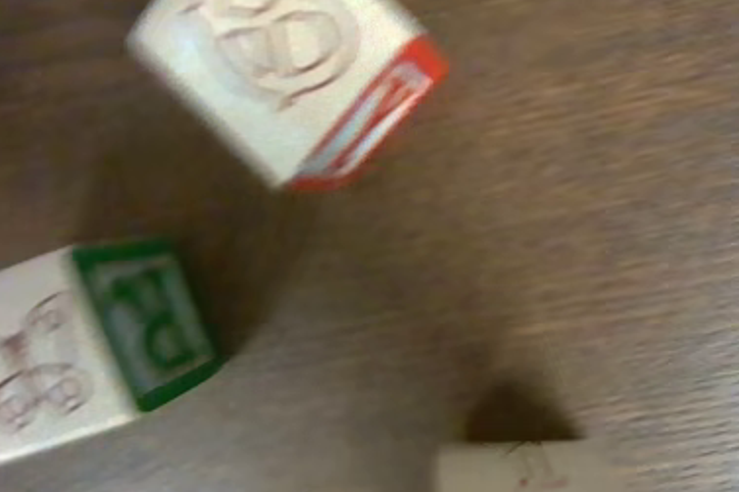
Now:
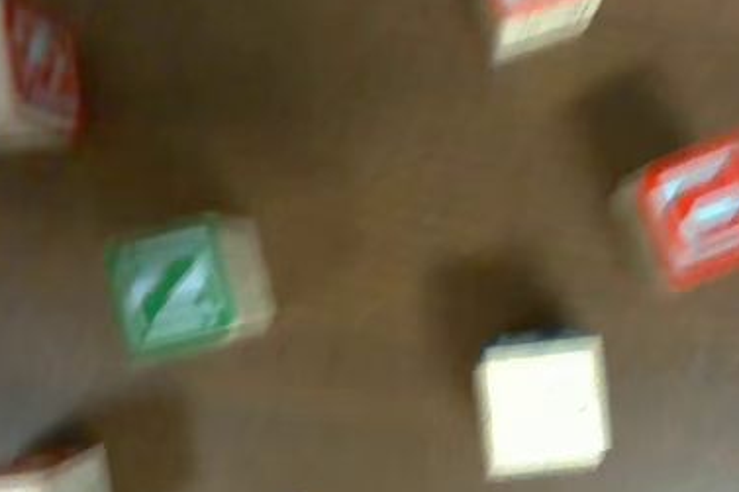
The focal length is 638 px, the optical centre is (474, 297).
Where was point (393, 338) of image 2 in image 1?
[94, 109]
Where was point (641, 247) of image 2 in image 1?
out of view
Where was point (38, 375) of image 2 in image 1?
out of view
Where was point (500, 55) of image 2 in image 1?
out of view
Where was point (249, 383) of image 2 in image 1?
out of view
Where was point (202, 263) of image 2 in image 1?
out of view
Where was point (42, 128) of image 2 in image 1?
out of view
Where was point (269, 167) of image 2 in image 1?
out of view
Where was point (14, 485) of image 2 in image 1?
out of view
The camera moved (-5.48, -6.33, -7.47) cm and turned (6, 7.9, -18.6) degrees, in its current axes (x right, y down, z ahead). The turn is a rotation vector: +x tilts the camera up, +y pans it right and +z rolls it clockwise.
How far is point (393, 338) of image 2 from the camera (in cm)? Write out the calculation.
In image 1: (94, 109)
Lens distortion: small
Corrected for the turn = (94, 109) rotated by (-6, -7.9, 18.6) degrees = (59, 35)
Parallax in x = 59 - 393 = -334 px
Pixels from centre = 59 - 474 = -415 px
Depth = (focal length · move right - pixels from centre · move ahead) / parallax = (638 · (-5.48) - (-415) · (-7.47)) / (-334) = (-3496.24 - 3100.05) / (-334) = -6596.29 / (-334) = 19.7 cm
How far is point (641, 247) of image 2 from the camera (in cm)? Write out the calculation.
In image 1: out of view, so can't triangulate
Depth by eye ≈ 18.7 cm
